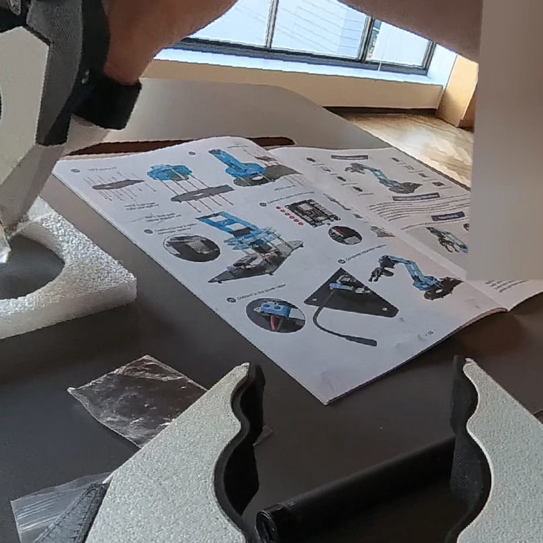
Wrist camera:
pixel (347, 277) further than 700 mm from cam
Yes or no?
No.
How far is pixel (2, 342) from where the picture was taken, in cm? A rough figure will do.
27 cm.
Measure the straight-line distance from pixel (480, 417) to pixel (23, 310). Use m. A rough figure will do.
0.23 m.
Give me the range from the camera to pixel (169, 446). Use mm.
101 mm.
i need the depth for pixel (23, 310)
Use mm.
269 mm.
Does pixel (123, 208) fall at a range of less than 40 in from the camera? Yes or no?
Yes.
